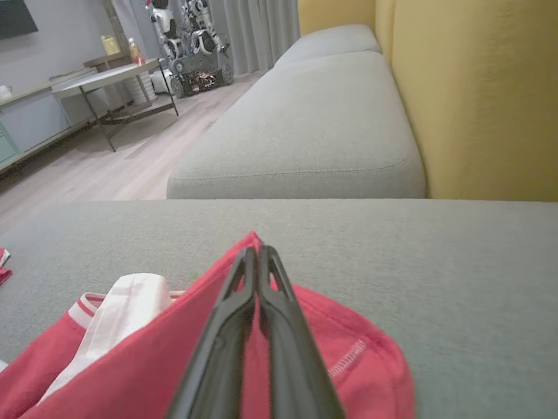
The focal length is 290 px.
Is pixel (471, 277) less than 10 cm out from the lens? Return JSON.

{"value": false}

which one is more distant pixel (415, 298) or pixel (131, 181)
Return JSON.

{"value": "pixel (131, 181)"}

I'd like the distance from the camera to pixel (516, 301). [centimetres] Return JSON.

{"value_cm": 23.1}

Compute the depth of pixel (270, 36) in camera coordinates. [centimetres] Return JSON.

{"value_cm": 333.2}

Which is the more distant of pixel (410, 73) and pixel (529, 277)? Return JSON.

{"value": "pixel (410, 73)"}

